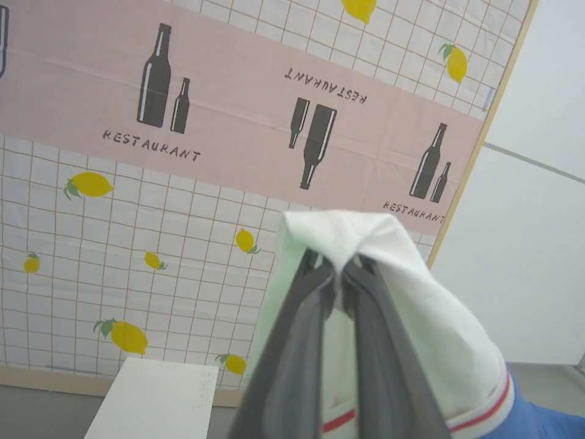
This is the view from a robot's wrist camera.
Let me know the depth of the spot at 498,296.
97 centimetres
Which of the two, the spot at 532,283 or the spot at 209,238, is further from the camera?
the spot at 532,283
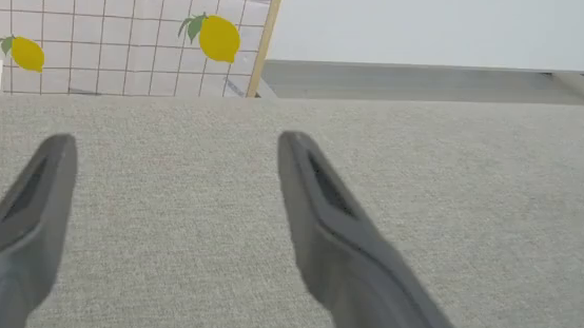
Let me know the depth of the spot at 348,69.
125 centimetres
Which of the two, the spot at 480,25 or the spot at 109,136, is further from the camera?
the spot at 480,25
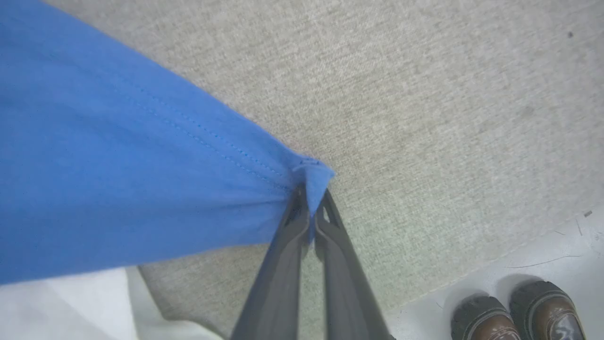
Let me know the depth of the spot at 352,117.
10 centimetres
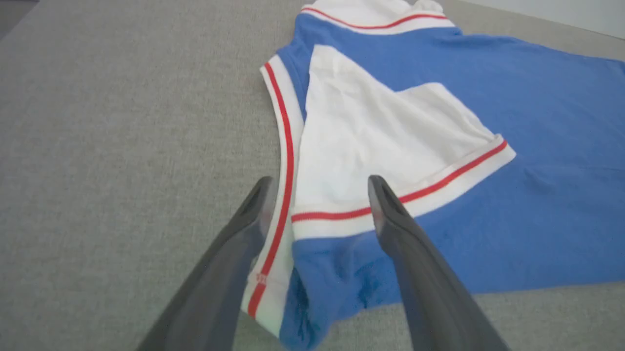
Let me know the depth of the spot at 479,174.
17 centimetres
